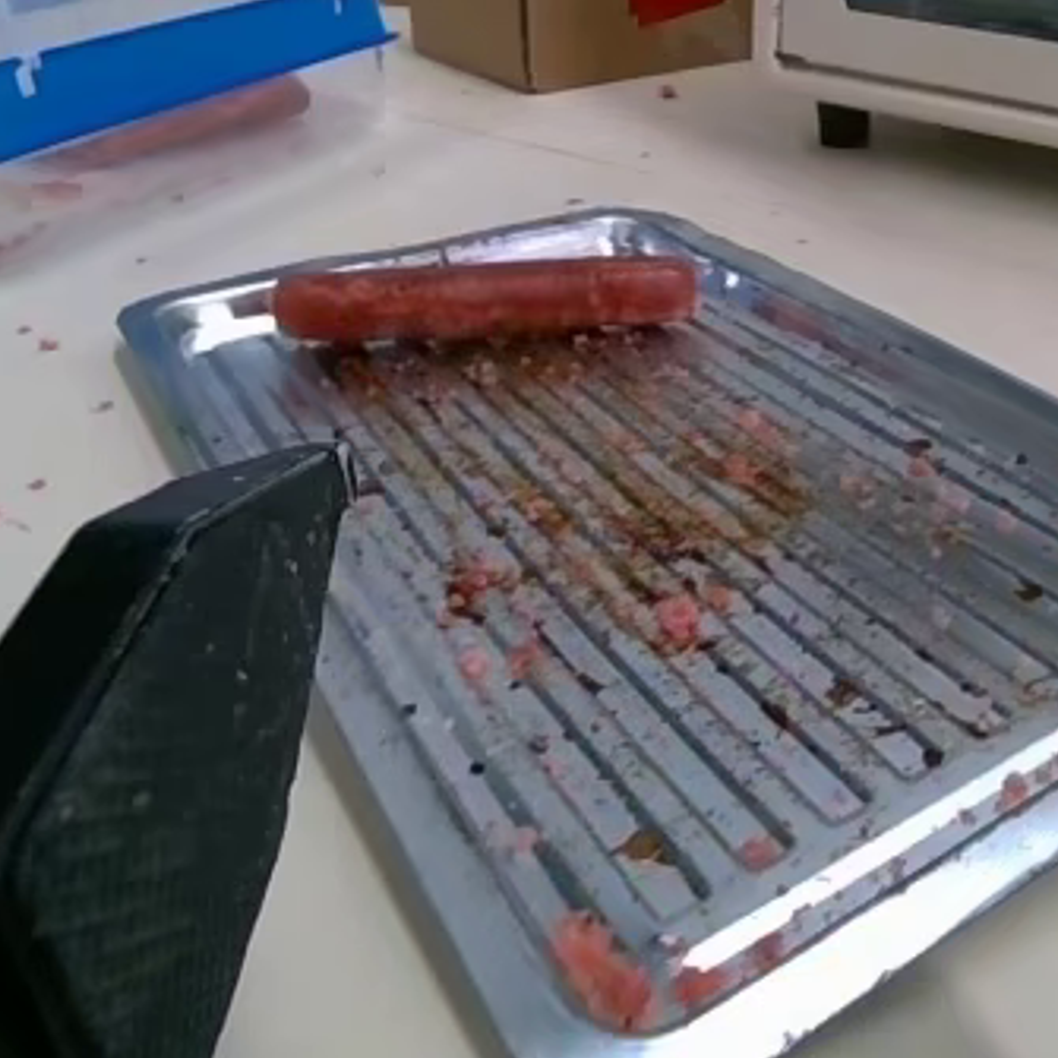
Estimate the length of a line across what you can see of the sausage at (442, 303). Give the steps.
Real size ≈ 9.2 cm
Endpoints: (276, 311), (696, 291)
Size in the image = √((696 − 276)² + (311 − 291)²) = 420 px
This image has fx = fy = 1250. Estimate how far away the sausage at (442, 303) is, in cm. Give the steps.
Distance from the camera = focal length × real size ÷ size in the image = 1250 × 9.2 ÷ 420 = 27.4 cm
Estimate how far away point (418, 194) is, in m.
0.389
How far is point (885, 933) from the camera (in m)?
0.134
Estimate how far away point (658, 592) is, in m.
0.196
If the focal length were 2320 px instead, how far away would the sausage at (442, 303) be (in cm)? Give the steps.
Distance from the camera = focal length × real size ÷ size in the image = 2320 × 9.2 ÷ 420 = 50.8 cm
